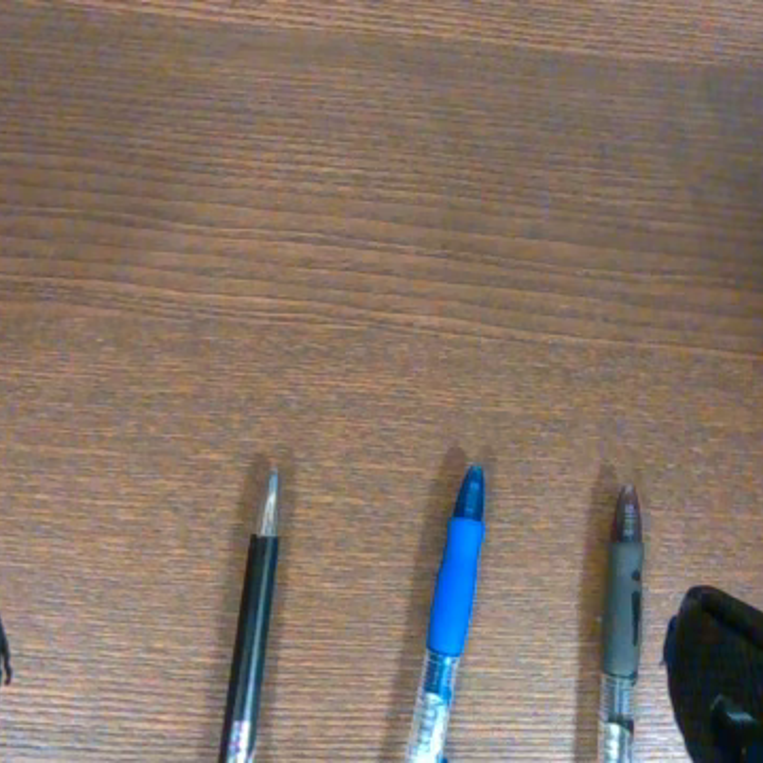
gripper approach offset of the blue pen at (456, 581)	90 mm.
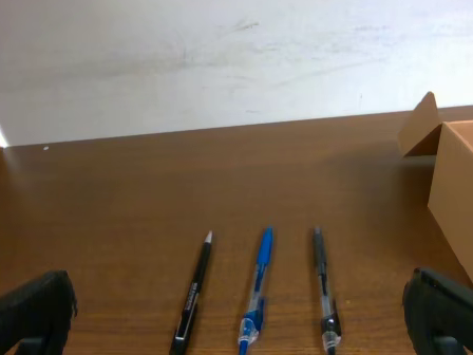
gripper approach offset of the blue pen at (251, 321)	118 mm.
